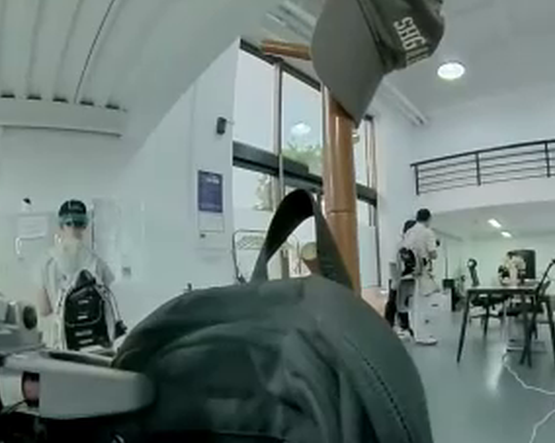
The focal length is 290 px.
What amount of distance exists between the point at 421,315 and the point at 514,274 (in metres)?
1.47

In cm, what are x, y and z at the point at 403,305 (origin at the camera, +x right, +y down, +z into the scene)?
(161.2, 104.7, 350.2)

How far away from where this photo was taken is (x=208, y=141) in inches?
146.72

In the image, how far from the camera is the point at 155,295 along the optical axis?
9.549 feet

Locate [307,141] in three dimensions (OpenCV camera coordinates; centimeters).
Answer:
(46.5, -134.7, 519.8)

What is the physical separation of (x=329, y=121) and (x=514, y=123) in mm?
6366

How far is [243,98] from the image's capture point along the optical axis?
4486mm

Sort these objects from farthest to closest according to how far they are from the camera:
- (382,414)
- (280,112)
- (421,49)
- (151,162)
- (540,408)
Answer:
(280,112), (151,162), (540,408), (421,49), (382,414)

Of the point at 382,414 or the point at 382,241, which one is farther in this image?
the point at 382,241

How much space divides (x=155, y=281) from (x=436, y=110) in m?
6.10

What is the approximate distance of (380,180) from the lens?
582.3 cm

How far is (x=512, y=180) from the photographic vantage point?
14.722 feet

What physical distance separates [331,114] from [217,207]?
133.96 inches

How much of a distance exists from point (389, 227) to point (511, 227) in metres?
2.38

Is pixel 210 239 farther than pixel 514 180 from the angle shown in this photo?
No

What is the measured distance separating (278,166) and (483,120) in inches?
162.15

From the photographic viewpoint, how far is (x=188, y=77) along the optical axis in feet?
7.54

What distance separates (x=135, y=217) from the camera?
9.921 ft

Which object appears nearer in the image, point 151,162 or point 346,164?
point 346,164

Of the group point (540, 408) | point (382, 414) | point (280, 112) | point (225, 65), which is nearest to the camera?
point (382, 414)

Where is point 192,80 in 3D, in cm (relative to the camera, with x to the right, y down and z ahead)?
(-64.8, -104.0, 232.1)

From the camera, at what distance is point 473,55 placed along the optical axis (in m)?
4.57

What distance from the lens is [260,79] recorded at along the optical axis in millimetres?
4787
